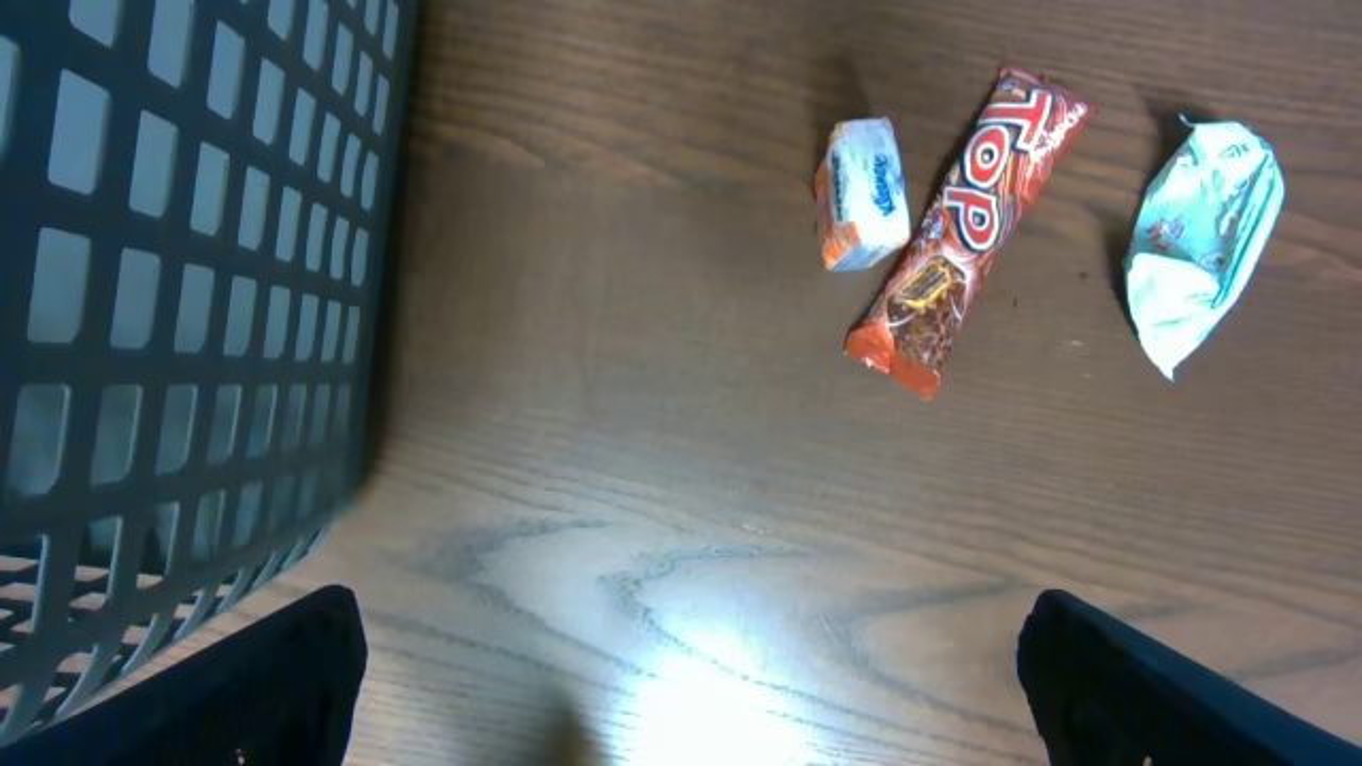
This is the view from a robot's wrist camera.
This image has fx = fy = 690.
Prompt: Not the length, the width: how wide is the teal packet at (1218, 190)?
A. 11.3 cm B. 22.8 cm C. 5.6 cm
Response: C

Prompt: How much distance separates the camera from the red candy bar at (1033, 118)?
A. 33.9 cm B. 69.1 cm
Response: A

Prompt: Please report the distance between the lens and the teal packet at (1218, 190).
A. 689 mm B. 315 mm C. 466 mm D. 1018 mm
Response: B

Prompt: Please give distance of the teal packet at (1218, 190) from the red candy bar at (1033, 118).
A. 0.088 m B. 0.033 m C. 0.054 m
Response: A

